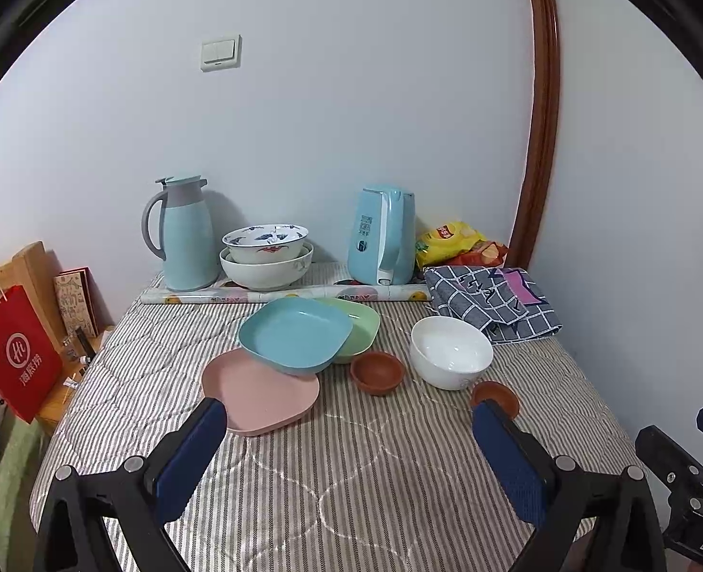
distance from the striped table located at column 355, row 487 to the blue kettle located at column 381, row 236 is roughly 15.7 inches
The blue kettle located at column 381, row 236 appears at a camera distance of 20.3 inches.
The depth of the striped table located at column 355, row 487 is 9.1 inches.
